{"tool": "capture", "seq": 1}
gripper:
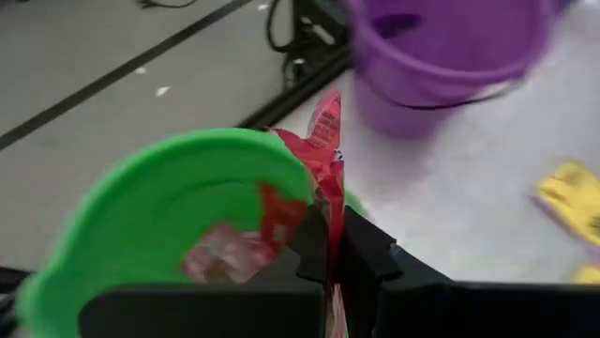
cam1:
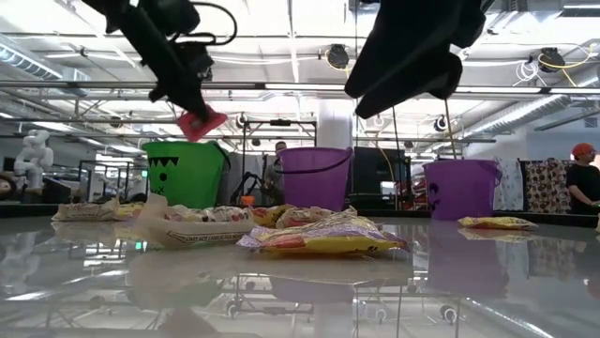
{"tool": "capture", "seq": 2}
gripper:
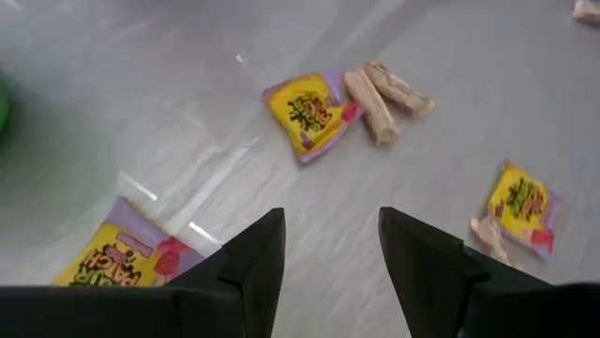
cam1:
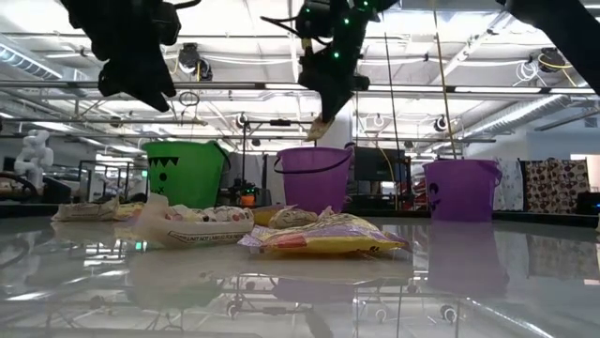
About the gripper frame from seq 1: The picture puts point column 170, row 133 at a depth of 4.2ft.
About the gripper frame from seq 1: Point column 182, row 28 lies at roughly 5.0ft from the camera.
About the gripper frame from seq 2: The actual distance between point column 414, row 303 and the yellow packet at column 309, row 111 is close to 0.7ft.
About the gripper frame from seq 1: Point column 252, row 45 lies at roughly 4.9ft from the camera.
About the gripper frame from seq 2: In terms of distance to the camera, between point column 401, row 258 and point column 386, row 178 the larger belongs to point column 386, row 178.
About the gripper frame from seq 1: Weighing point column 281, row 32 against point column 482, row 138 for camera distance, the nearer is point column 482, row 138.
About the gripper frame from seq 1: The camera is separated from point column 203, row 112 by 4.4ft.
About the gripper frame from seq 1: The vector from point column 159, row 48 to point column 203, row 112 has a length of 1.5ft.
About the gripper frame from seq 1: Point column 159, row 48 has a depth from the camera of 4.8ft.
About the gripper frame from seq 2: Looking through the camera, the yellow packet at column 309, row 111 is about 0.9ft away.
